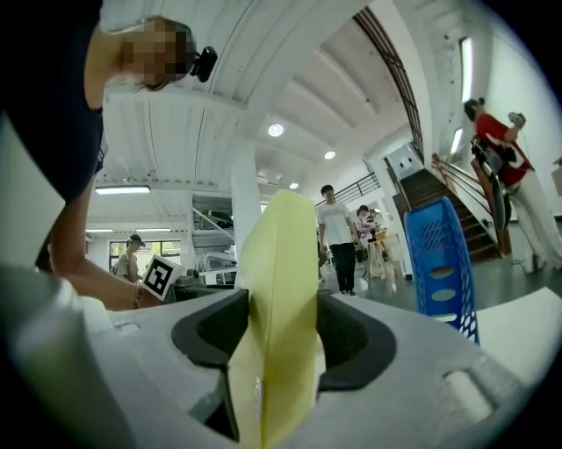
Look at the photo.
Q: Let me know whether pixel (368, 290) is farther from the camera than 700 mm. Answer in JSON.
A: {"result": true}
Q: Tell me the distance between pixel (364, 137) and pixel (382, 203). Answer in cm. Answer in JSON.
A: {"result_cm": 346.7}
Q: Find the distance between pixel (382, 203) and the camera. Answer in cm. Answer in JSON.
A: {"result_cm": 503.3}
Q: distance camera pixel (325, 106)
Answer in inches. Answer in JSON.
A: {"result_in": 166.7}
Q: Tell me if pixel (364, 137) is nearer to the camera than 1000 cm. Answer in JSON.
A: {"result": true}
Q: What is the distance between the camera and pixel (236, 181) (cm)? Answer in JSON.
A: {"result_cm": 134.3}
